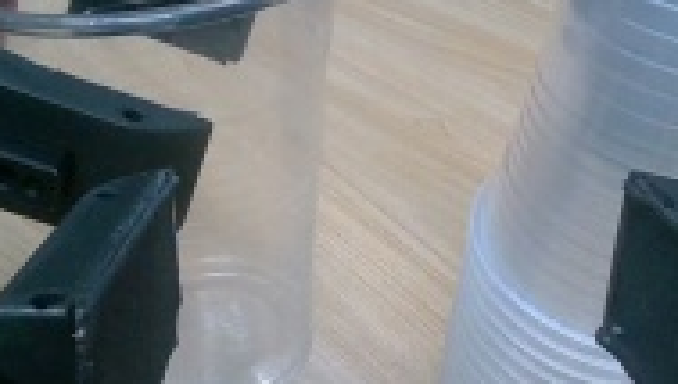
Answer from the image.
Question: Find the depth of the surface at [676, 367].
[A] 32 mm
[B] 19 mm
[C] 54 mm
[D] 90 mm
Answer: [D]

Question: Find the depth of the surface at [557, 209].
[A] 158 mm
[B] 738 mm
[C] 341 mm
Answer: [A]

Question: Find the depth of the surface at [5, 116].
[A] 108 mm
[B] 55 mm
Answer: [A]

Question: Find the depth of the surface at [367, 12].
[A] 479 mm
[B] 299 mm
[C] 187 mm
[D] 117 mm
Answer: [A]

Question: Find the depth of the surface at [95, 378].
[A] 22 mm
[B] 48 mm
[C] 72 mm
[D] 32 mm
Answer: [C]

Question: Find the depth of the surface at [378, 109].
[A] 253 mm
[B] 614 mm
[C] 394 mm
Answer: [C]

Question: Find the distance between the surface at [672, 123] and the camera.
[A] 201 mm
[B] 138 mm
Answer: [B]

